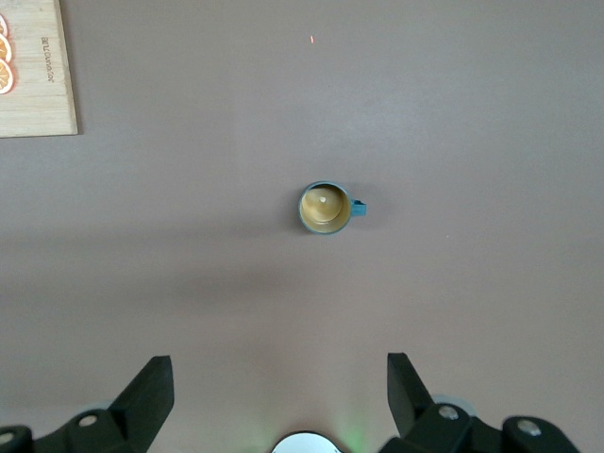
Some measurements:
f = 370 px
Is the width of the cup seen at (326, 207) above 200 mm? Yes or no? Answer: No.
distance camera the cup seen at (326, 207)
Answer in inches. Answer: 26 in.
